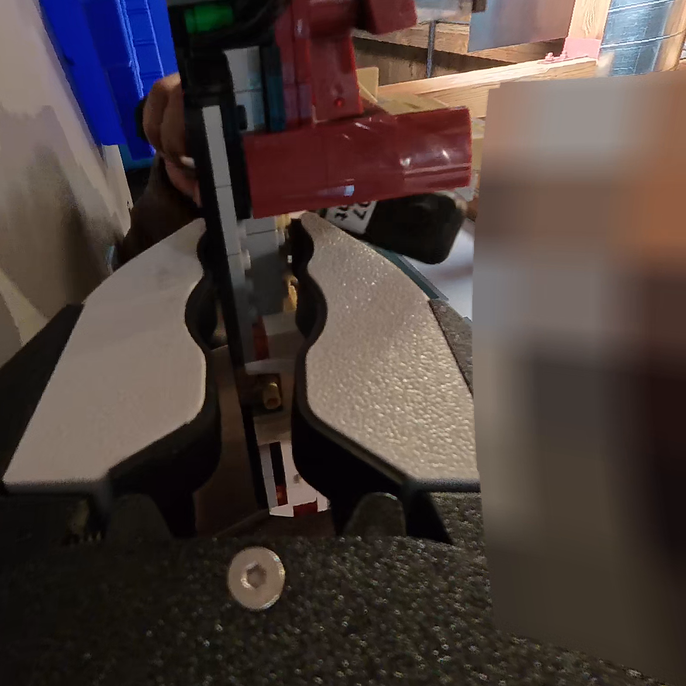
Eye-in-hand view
the spot at pixel (x=36, y=280) or the spot at pixel (x=51, y=429) farther away: The spot at pixel (x=36, y=280)
the spot at pixel (x=113, y=170) or the spot at pixel (x=252, y=579) farther away: The spot at pixel (x=113, y=170)
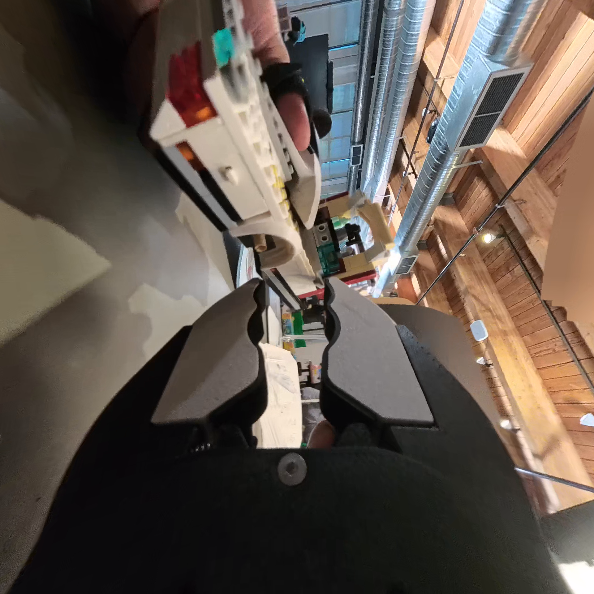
the spot at pixel (x=517, y=385) or the spot at pixel (x=35, y=65) farther away: The spot at pixel (x=517, y=385)
the spot at pixel (x=499, y=139) or the spot at pixel (x=490, y=537) farther away: The spot at pixel (x=499, y=139)
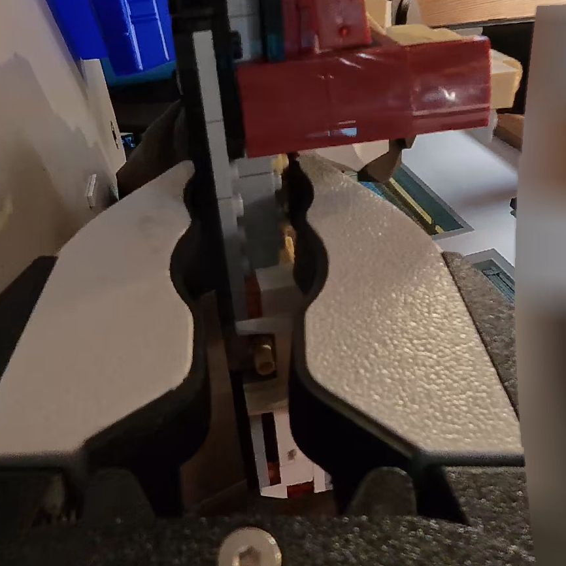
the spot at pixel (x=452, y=241) or the spot at pixel (x=263, y=213) farther away: The spot at pixel (x=452, y=241)
the spot at pixel (x=511, y=44) or the spot at pixel (x=133, y=540) farther away: The spot at pixel (x=511, y=44)
